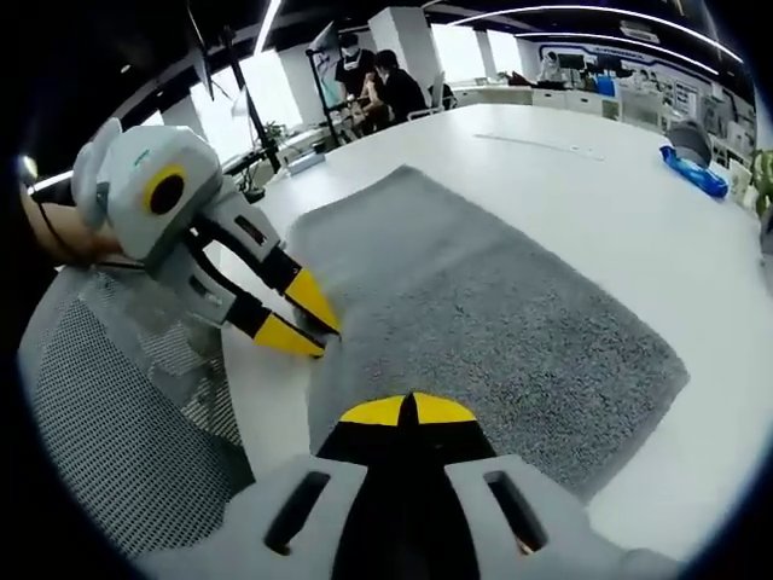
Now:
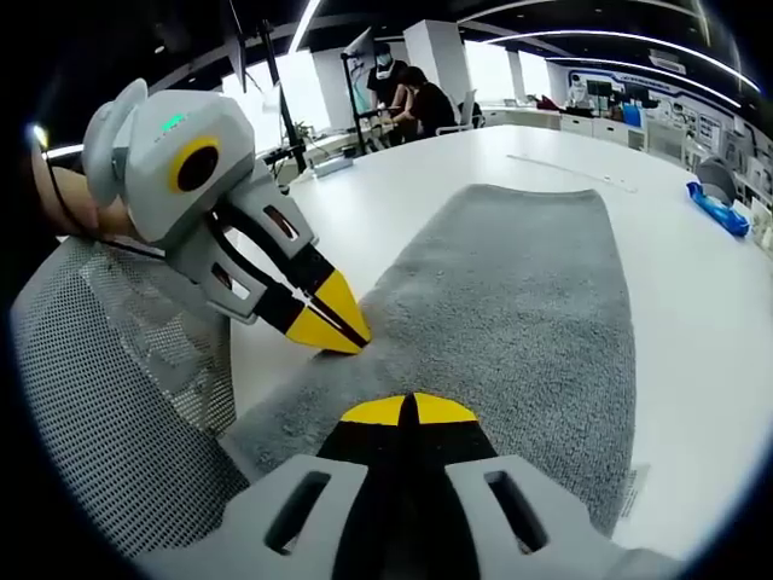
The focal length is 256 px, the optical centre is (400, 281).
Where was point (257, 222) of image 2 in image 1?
[230, 233]
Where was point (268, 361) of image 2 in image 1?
[258, 360]
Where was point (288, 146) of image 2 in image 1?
[260, 149]
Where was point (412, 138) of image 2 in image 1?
[384, 125]
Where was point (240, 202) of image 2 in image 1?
[213, 216]
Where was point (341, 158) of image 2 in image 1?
[312, 155]
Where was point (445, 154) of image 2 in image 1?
[416, 138]
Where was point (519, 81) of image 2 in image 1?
[489, 59]
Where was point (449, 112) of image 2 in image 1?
[419, 97]
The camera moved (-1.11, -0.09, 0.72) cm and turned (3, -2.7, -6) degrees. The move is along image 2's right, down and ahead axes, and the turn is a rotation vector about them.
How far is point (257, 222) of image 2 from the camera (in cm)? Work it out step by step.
Match in image 1: (230, 233)
Lens distortion: too large to triangulate
Depth by eye ≈ 12.3 cm
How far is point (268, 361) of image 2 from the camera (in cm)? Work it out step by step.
Match in image 1: (258, 360)
Lens distortion: too large to triangulate
Depth by eye ≈ 16.8 cm
